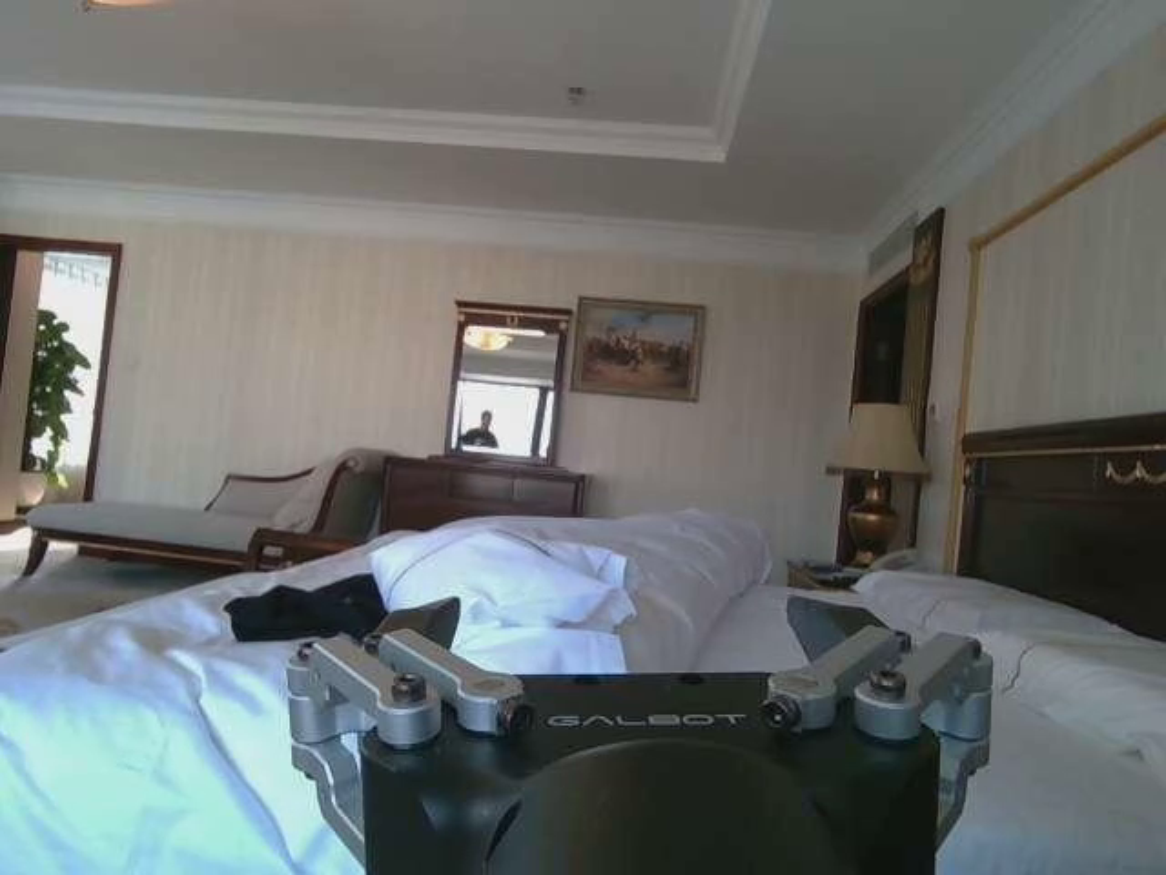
farther one between the cream lampshade at (x=880, y=447) and the framed painting at (x=638, y=347)	the framed painting
the framed painting at (x=638, y=347) width (real)	0.79 m
Euclidean distance the framed painting at (x=638, y=347) to the cream lampshade at (x=880, y=447)	1.86 m
